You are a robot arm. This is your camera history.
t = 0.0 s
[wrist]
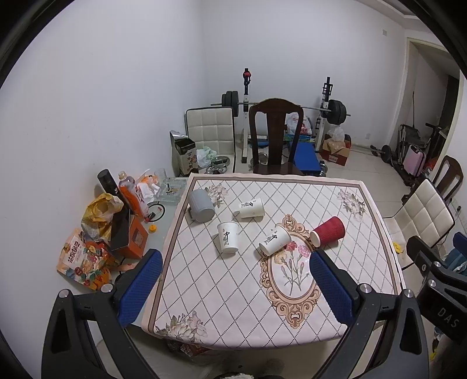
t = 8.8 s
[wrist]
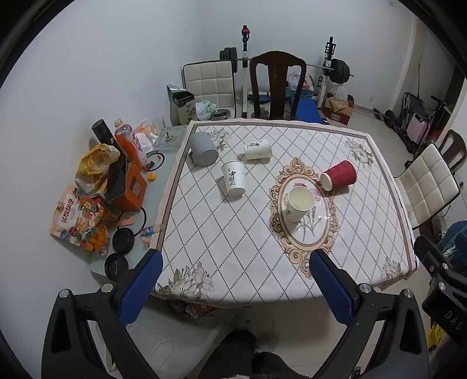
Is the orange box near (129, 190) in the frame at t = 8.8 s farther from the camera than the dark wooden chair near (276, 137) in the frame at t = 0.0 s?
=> No
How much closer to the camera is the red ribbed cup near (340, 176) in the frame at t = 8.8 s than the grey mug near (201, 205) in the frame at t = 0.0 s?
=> 14.5 cm
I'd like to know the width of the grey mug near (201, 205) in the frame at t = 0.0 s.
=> Around 9.6 cm
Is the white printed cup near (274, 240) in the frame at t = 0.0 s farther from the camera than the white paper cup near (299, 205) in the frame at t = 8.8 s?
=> Yes
